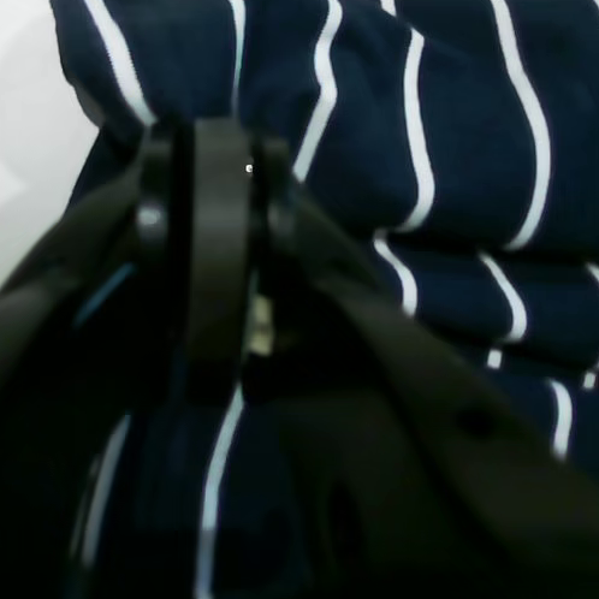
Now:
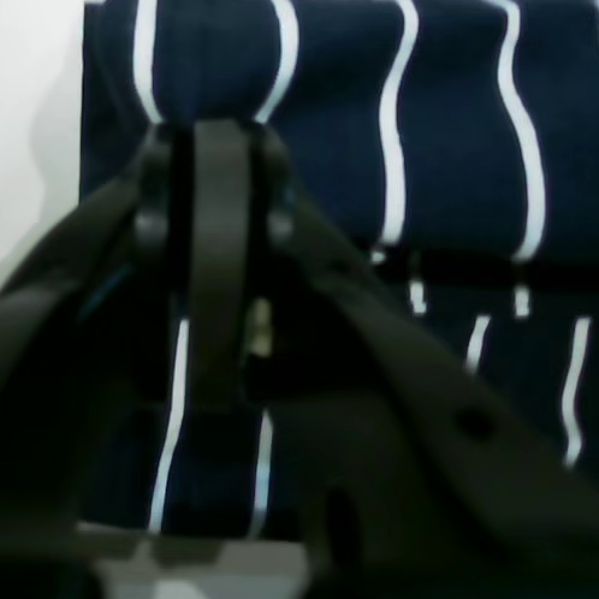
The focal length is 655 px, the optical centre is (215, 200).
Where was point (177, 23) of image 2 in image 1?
moved
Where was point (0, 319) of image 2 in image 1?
on the gripper
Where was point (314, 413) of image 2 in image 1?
on the gripper
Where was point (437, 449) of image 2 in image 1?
on the gripper
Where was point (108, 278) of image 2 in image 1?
on the gripper
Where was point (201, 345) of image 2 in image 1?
on the gripper
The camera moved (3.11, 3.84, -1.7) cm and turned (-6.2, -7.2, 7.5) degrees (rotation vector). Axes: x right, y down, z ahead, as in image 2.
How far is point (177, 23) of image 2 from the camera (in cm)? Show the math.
Same point in image 1: it moved, so can't triangulate
Depth ~ 14.6 cm
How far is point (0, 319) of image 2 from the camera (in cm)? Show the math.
Same point in image 1: it moves with the camera, so can't triangulate
Depth ~ 7.6 cm
